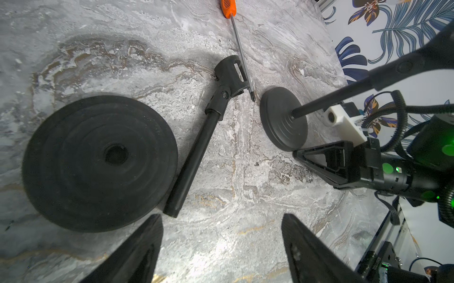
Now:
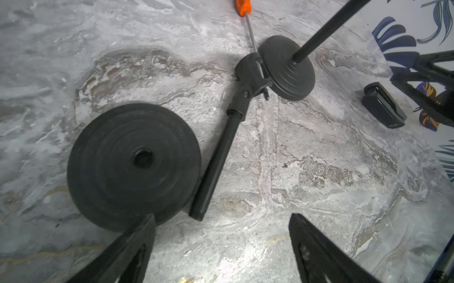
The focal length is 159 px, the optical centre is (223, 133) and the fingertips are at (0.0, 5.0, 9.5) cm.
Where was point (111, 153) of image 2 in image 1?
[79, 148]
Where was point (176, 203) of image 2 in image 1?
[150, 201]
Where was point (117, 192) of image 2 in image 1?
[85, 190]
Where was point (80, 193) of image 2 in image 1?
[40, 192]
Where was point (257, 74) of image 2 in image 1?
[236, 76]
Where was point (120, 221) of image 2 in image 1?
[88, 220]
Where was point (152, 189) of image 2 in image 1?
[124, 187]
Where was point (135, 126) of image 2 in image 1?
[107, 120]
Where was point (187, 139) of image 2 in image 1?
[164, 136]
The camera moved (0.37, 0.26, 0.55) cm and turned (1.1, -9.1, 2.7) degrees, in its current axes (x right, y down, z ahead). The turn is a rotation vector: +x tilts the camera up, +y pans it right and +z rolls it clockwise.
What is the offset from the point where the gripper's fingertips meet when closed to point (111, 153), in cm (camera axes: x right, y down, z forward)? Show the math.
Same point in image 1: (79, 148)
Lens distortion: small
Corrected for the turn = (79, 148) rotated by (-1.1, 9.1, -2.7) degrees = (120, 155)
Disparity in x = 120 - 111 = 9 px, too small to triangulate
Estimated depth ≈ 13.0 cm
Right of the camera = (x - centre x) * depth / focal length = (111 - 223) * 13.0 / 159 = -9.2 cm
Down from the camera = (y - centre y) * depth / focal length = (153 - 133) * 13.0 / 159 = 1.6 cm
Offset = (right, down, depth) - fingertips = (-9.2, 1.6, 13.0) - (0.0, 5.0, 9.5) = (-9.2, -3.4, 3.5) cm
Between the fingers? no
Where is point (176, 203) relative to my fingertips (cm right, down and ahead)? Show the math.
Same point in image 1: (150, 201)
Lens distortion: small
Corrected for the turn = (150, 201) rotated by (-1.1, 9.1, -2.7) degrees = (181, 203)
Disparity in x = 181 - 176 = 5 px, too small to triangulate
Estimated depth ≈ 14.0 cm
Right of the camera ≈ -4.2 cm
Down from the camera ≈ 5.8 cm
Offset = (right, down, depth) - fingertips = (-4.2, 5.8, 14.0) - (0.0, 5.0, 9.5) = (-4.2, 0.8, 4.5) cm
Between the fingers? no
